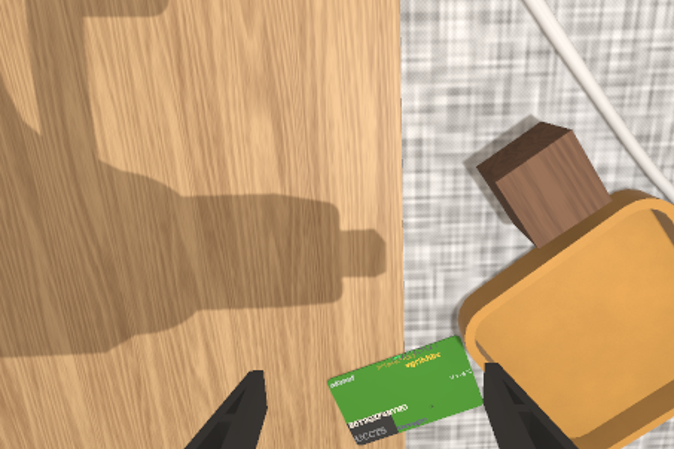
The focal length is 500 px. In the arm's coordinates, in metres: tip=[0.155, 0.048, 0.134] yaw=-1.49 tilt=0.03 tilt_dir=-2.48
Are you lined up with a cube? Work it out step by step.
Cube: pixel (545, 182)
Where the gripper would land: (368, 256)
Offset right in the image ≈ 0.081 m
Offset up in the image ≈ 0.050 m
Image right, in the arm's axes = (cos(yaw), sin(yaw)) = (cos(-1.49), sin(-1.49)) = (0.081, -0.997)
Image up, in the arm's axes = (-sin(yaw), cos(yaw)) = (0.997, 0.081)
Move = offset right × image right + offset up × image up = 0.081 × (0.081, -0.997) + 0.050 × (0.997, 0.081) = (0.056, -0.077) m
New position = tip + move = (0.155, 0.048) + (0.056, -0.077) = (0.211, -0.029) m
Distance to move = √(0.056² + (-0.077)²) = 0.095 m
Lined up (within 0.02 m)? 0.095 ≥ 0.02, so no
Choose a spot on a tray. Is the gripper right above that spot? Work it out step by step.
Tray: pixel (612, 324)
Where the gripper would land: (368, 256)
Offset right in the image ≈ 0.144 m
Offset up in the image ≈ -0.047 m
Image right, in the arm's axes = (cos(yaw), sin(yaw)) = (cos(-1.49), sin(-1.49)) = (0.081, -0.997)
Image up, in the arm's axes = (-sin(yaw), cos(yaw)) = (0.997, 0.081)
Move = offset right × image right + offset up × image up = 0.144 × (0.081, -0.997) + (-0.047) × (0.997, 0.081) = (-0.035, -0.147) m
New position = tip + move = (0.155, 0.048) + (-0.035, -0.147) = (0.120, -0.099) m
Distance to move = √((-0.035)² + (-0.147)²) = 0.151 m
Lined up (within 0.02 m)? 0.151 ≥ 0.02, so no
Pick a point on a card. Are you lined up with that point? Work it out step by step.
Card: pixel (406, 391)
Where the gripper would land: (368, 256)
Offset right in the image ≈ 0.022 m
Offset up in the image ≈ -0.089 m
Image right, in the arm's axes = (cos(yaw), sin(yaw)) = (cos(-1.49), sin(-1.49)) = (0.081, -0.997)
Image up, in the arm's axes = (-sin(yaw), cos(yaw)) = (0.997, 0.081)
Move = offset right × image right + offset up × image up = 0.022 × (0.081, -0.997) + (-0.089) × (0.997, 0.081) = (-0.087, -0.029) m
New position = tip + move = (0.155, 0.048) + (-0.087, -0.029) = (0.068, 0.019) m
Distance to move = √((-0.087)² + (-0.029)²) = 0.092 m
Lined up (within 0.02 m)? 0.092 ≥ 0.02, so no
